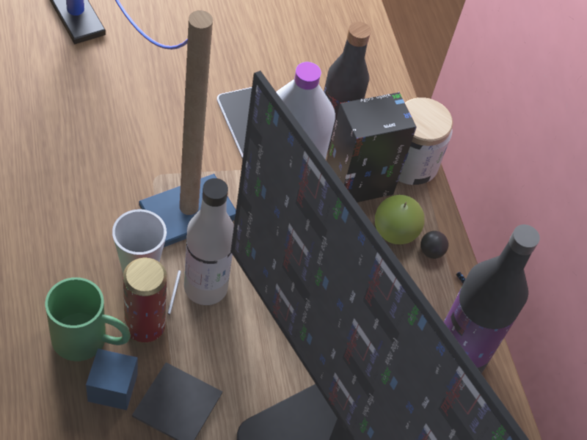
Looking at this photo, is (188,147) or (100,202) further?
(100,202)

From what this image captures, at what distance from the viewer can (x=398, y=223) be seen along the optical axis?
144.6cm

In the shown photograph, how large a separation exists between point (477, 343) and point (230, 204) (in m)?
0.408

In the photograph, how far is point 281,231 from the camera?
1117 millimetres

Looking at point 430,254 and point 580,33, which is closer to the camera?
point 430,254

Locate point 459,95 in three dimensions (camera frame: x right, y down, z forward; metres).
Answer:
(0.339, -0.253, 2.129)

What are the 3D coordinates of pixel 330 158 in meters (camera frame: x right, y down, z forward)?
(0.053, -0.089, 1.504)

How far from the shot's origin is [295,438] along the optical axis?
1.305 m

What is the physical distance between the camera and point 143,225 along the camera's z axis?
1388mm

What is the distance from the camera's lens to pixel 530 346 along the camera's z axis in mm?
1941

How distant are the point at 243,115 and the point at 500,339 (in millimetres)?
533

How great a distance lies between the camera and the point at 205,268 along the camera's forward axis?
4.349ft

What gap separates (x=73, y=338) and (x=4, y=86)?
476 millimetres

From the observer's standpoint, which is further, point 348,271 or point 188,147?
point 188,147

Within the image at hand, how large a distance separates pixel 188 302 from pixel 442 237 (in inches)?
14.38

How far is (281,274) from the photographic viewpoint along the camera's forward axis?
45.97 inches

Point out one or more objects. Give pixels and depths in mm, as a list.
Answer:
- bottle (209,246): 1286 mm

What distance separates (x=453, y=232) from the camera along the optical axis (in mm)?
1519
